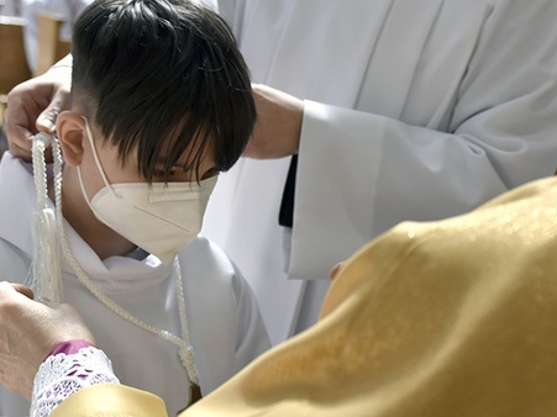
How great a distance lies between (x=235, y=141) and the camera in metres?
1.60

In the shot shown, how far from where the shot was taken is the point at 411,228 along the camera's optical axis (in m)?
0.77

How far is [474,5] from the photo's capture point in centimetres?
197

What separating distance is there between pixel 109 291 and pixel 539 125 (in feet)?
2.85

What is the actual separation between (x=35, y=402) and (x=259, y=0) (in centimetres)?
118

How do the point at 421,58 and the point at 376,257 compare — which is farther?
the point at 421,58

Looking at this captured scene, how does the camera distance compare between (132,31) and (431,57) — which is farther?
(431,57)

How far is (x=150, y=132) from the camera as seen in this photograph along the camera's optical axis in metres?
1.53

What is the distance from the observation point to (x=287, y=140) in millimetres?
1844

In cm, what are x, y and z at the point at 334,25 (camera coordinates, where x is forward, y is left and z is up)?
(206, -11, 37)

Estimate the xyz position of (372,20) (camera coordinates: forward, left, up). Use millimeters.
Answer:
(2033, -186, 373)

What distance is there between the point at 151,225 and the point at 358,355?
870mm

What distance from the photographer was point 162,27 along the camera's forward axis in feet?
5.10

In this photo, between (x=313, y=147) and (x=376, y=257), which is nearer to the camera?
(x=376, y=257)

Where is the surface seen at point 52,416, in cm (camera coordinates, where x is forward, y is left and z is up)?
(104, 23, -21)

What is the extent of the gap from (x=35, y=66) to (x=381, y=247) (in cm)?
682

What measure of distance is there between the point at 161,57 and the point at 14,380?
1.70ft

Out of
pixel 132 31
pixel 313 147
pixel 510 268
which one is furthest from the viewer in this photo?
pixel 313 147

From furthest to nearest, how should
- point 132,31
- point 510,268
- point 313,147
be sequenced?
1. point 313,147
2. point 132,31
3. point 510,268

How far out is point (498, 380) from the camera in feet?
2.29

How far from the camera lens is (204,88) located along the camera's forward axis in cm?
154

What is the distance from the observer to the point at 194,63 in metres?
1.54

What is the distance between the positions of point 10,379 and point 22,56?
266 inches
